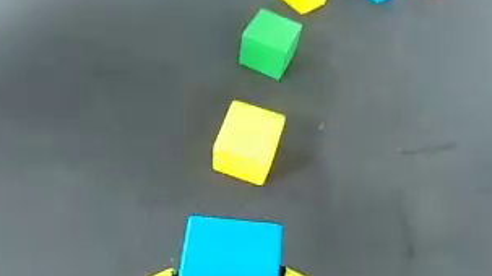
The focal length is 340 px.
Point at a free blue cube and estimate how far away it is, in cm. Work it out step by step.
Pixel: (231, 257)
Endpoints: (181, 264), (278, 273)
Size in pixels = √((278 − 181)² + (273 − 264)²) = 97 px
True size ≈ 3.0 cm
Distance from the camera = focal length × true size / size in pixels = 340 × 3.0 / 97 = 10.5 cm
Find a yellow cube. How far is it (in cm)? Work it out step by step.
Pixel: (249, 137)
Endpoints: (219, 133), (275, 151)
Size in pixels = √((275 − 219)² + (151 − 133)²) = 59 px
True size ≈ 2.9 cm
Distance from the camera = focal length × true size / size in pixels = 340 × 2.9 / 59 = 16.7 cm
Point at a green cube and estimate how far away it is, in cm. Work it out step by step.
Pixel: (267, 46)
Endpoints: (243, 32), (292, 53)
Size in pixels = √((292 − 243)² + (53 − 32)²) = 53 px
True size ≈ 3.3 cm
Distance from the camera = focal length × true size / size in pixels = 340 × 3.3 / 53 = 21.2 cm
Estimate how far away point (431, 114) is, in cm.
22.9
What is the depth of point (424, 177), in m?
0.206
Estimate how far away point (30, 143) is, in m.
0.195
